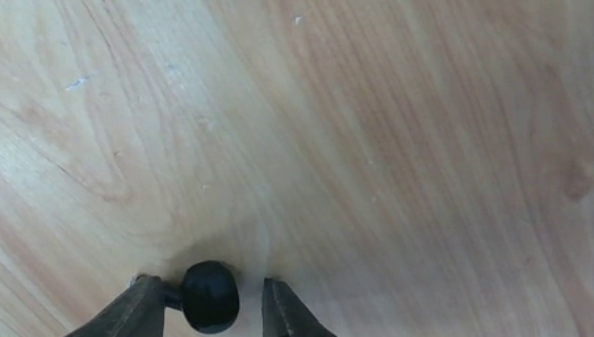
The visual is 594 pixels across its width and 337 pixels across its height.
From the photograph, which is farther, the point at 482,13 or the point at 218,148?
the point at 218,148

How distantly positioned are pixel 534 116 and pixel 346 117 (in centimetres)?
3.6

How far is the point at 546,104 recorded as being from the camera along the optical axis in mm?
115

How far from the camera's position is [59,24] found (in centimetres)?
11.6

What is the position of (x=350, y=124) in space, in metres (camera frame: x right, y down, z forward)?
(0.011, -0.009, 0.121)

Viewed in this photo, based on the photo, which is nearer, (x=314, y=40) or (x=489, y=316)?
(x=314, y=40)

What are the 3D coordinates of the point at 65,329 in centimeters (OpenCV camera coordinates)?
(-7.4, 5.1, 16.9)

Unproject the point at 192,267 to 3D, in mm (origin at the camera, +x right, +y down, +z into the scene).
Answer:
(-28, 26, 147)

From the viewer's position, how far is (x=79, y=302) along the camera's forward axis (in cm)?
16.1

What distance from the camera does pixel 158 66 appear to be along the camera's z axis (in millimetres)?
119

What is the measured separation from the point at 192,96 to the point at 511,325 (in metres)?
0.097

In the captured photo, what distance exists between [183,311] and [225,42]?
0.080 m

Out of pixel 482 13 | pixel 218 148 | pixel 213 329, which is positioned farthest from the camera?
pixel 213 329

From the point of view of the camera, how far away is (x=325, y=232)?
13.6cm

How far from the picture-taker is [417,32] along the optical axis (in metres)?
0.110

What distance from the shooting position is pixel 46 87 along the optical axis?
125mm

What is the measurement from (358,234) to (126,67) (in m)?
0.065

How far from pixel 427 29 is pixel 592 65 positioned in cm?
3.0

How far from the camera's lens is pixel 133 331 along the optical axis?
0.098 m

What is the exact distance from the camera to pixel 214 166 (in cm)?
13.0

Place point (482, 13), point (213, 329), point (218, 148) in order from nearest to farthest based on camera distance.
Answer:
1. point (482, 13)
2. point (218, 148)
3. point (213, 329)

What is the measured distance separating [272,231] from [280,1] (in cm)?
5.5

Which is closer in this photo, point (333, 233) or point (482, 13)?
point (482, 13)
